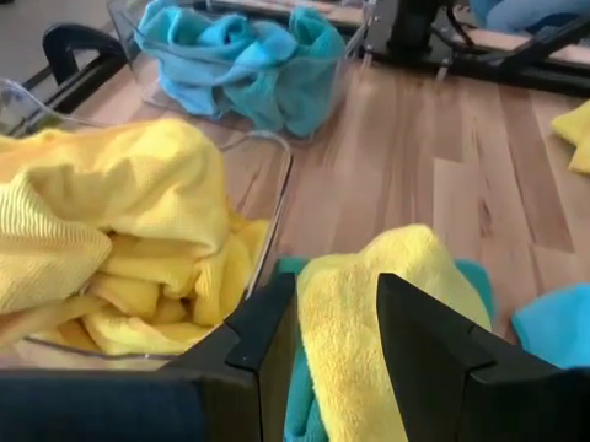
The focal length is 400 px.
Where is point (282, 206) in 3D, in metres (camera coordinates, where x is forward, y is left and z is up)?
(0.374, 0.012, 0.013)

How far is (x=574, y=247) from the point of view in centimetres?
36.2

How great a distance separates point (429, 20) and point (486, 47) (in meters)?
0.112

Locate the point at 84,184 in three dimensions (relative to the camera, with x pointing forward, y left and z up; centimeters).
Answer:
(22.6, 11.9, 2.0)

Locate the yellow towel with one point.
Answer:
[401,276]

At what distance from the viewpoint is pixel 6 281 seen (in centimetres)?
18.0

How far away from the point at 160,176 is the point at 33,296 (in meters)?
0.096

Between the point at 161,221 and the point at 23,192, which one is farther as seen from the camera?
the point at 161,221

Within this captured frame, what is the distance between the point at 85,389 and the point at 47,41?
2.001 ft

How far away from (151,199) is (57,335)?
0.088 meters

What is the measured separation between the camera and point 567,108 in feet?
1.729

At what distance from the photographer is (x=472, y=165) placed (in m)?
0.436

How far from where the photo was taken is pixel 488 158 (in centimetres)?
44.4

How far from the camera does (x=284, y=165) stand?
0.418 metres

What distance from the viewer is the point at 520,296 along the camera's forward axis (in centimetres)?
32.4

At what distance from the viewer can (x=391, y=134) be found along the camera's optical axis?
46.5cm

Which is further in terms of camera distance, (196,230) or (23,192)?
(196,230)

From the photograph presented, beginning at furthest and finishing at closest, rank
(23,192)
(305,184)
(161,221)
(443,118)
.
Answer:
1. (443,118)
2. (305,184)
3. (161,221)
4. (23,192)
